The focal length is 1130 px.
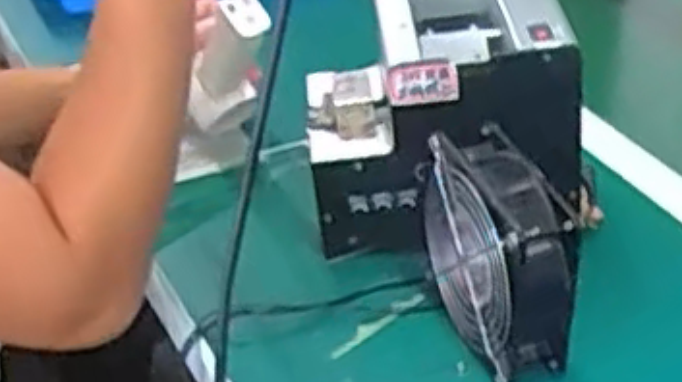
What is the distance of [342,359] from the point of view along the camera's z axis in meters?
0.705

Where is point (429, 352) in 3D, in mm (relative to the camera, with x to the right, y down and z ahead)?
(56, 101, 705)

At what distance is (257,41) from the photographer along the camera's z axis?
0.827 metres

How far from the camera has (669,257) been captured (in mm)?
761

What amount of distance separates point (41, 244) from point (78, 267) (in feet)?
0.086

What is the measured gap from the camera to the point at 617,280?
771mm

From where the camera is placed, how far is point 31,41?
1.238 metres

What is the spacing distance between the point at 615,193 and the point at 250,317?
26.6 cm

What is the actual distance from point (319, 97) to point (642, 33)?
1.079 m

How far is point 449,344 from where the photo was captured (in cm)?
70.7

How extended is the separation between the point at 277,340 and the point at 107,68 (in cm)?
23.9

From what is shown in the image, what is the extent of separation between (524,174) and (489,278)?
0.065 metres

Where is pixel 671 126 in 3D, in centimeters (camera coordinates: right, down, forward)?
(56.1, -11.0, 187.0)

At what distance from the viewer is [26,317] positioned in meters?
0.647

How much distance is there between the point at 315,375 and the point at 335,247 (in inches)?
4.36

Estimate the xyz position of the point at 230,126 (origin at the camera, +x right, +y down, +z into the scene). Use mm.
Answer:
(-86, -51, 907)

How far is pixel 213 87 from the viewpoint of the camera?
892 mm

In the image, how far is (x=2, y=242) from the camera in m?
0.612
